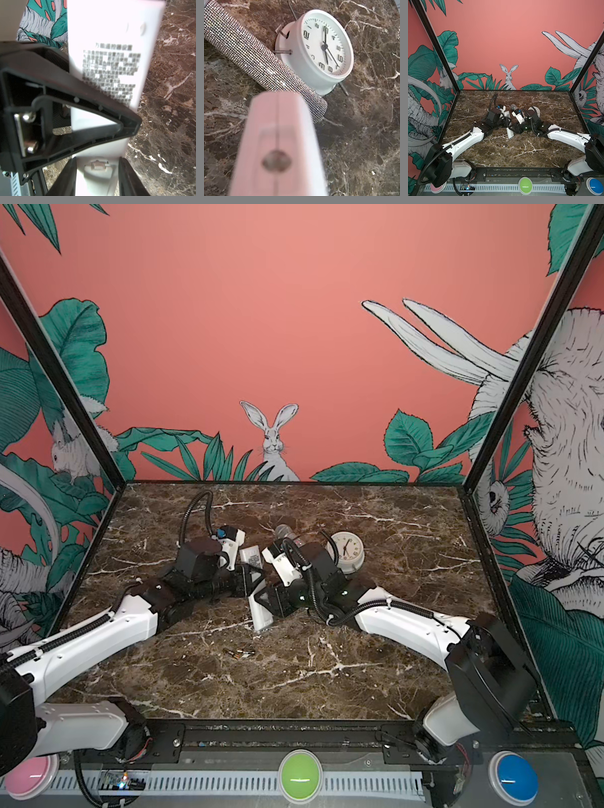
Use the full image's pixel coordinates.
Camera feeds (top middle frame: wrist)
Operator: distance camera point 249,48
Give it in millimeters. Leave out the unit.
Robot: 265
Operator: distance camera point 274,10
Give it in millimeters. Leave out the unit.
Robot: 366
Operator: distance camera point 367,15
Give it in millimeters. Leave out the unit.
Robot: 544
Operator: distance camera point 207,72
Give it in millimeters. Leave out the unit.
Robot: 264
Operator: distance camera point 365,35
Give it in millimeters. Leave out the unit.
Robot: 511
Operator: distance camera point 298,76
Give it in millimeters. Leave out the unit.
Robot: 301
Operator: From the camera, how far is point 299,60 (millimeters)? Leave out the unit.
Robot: 307
